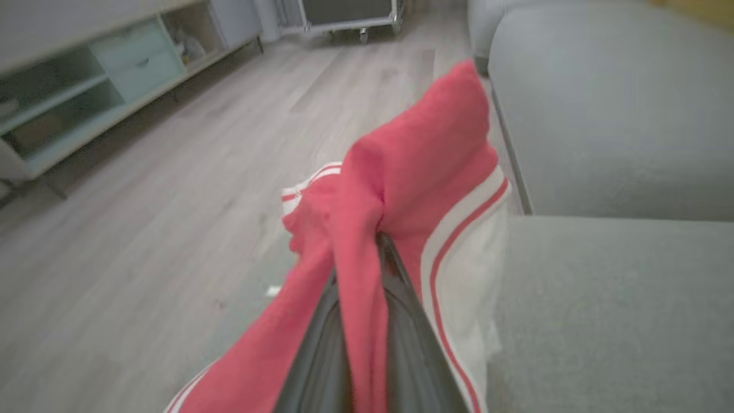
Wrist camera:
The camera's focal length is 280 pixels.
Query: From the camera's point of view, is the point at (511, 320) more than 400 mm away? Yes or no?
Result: No.
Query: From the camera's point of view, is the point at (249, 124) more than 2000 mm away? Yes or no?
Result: No.
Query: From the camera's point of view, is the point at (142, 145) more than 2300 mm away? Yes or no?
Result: No.
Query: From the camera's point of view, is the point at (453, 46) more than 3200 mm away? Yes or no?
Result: No.
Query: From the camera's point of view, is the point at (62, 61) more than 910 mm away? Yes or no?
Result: Yes.
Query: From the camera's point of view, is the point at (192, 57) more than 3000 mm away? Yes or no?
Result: No.
